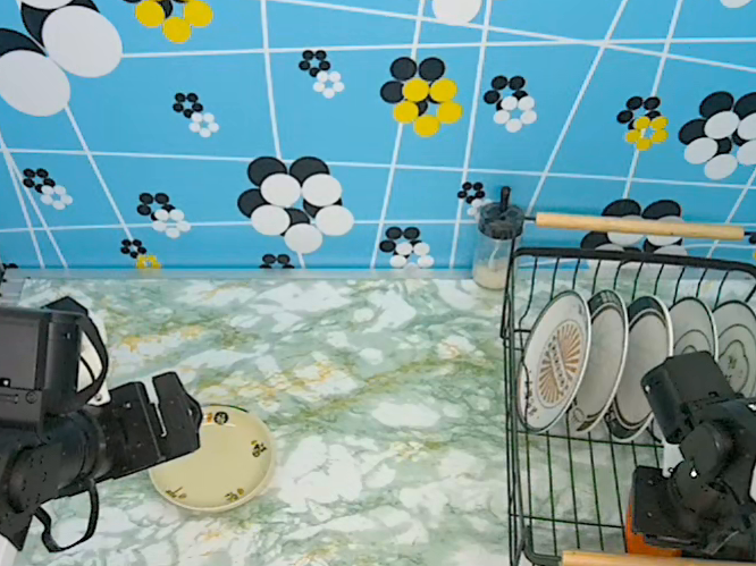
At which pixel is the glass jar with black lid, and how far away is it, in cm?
(501, 220), 115.3 cm
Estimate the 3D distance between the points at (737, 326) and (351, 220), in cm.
52.6
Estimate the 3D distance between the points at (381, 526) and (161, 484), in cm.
26.2
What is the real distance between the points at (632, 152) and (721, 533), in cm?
56.3
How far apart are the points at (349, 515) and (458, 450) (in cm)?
16.4
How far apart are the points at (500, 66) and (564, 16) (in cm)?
9.3
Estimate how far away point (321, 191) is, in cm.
115.9
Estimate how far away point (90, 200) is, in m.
1.17
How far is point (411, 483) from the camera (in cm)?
101.2
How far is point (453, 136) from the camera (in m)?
1.09
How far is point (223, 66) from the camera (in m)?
1.01
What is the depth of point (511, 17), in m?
0.97
